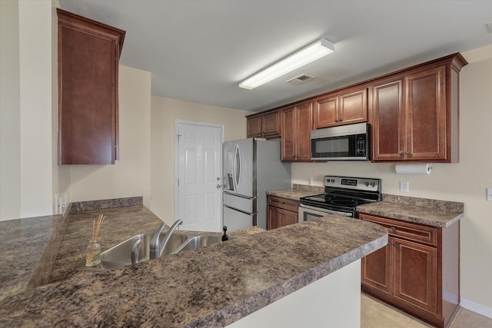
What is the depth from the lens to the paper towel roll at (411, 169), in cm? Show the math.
Opposite edges: (394, 169), (431, 169)
True size across the view ~ 38.3 cm
Size in pixels = 431 - 394 = 37 px
Focal length ~ 220 px
Depth = focal length * true size / size in pixels = 220 * 38.3 / 37 = 227.7 cm
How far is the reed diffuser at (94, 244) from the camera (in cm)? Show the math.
Opposite edges: (99, 214), (94, 266)
True size across the view ~ 26.2 cm
Size in pixels = sqrt((99 - 94)**2 + (266 - 214)**2) = 52 px
Depth = focal length * true size / size in pixels = 220 * 26.2 / 52 = 110.8 cm
